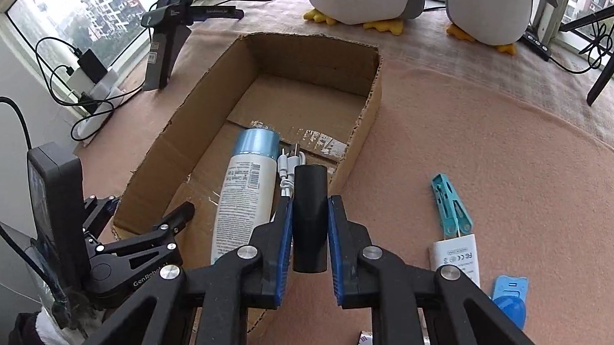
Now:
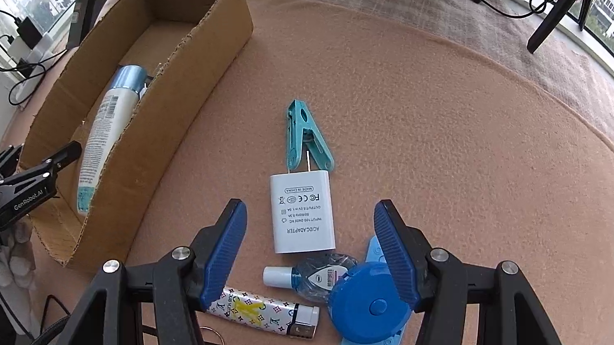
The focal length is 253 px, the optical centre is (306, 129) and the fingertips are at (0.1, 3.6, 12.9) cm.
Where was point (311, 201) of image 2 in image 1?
[466, 259]
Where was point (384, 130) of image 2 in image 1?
[500, 194]
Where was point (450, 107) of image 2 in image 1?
[541, 169]
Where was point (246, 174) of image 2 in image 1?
[401, 239]
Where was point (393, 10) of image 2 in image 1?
[490, 77]
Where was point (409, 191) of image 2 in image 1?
[518, 240]
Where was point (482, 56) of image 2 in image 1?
[558, 118]
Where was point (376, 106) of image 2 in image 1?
[493, 174]
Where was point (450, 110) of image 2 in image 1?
[541, 171]
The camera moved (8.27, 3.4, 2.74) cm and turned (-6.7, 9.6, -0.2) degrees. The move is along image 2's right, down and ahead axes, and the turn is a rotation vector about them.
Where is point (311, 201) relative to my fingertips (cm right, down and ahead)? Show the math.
Same point in image 1: (466, 259)
Lens distortion: too large to triangulate
Depth ≈ 13.5 cm
Right of the camera = (x - centre x) · depth / focal length = (311 - 306) · 13.5 / 253 = 0.3 cm
Down from the camera = (y - centre y) · depth / focal length = (201 - 129) · 13.5 / 253 = 3.8 cm
Offset = (right, down, depth) - fingertips = (0.3, 3.8, 13.5) - (0.1, 3.6, 12.9) = (0.2, 0.2, 0.6) cm
Between the fingers? yes
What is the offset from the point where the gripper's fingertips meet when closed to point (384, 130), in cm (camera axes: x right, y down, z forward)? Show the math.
Same point in image 1: (500, 194)
Lens distortion: too large to triangulate
Depth ≈ 16.6 cm
Right of the camera ≈ 5.3 cm
Down from the camera ≈ 0.1 cm
Offset = (right, down, depth) - fingertips = (5.3, 0.1, 16.6) - (0.1, 3.6, 12.9) = (5.2, -3.5, 3.7) cm
Between the fingers? no
